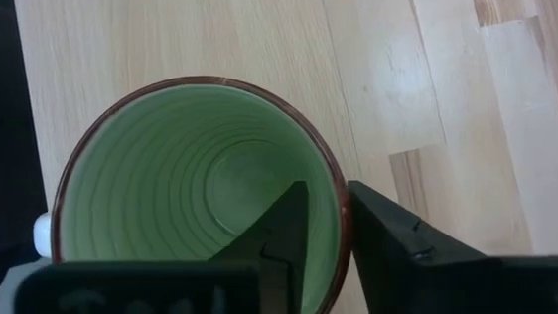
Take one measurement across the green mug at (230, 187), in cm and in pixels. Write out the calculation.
Physical size ≈ 8.3 cm
Edges: (71, 156), (350, 212)
Apparent size = √((350 - 71)² + (212 - 156)²) = 285 px
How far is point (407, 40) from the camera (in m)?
0.24
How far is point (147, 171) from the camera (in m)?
0.12
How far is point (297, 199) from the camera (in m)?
0.09
